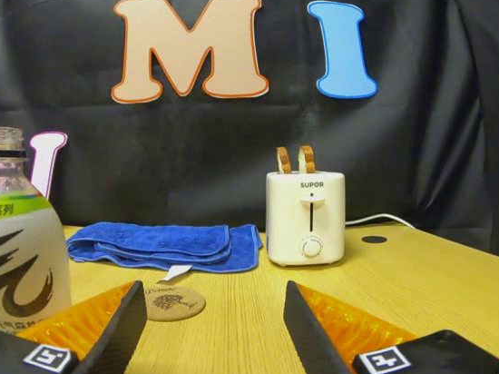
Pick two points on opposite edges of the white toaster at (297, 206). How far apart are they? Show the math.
Real size ≈ 13.0 cm
Endpoints: (266, 206), (346, 206)
Apparent size = 346 - 266 = 80 px
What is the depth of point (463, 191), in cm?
75.5
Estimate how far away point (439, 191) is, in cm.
75.4
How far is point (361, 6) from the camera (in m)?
0.69
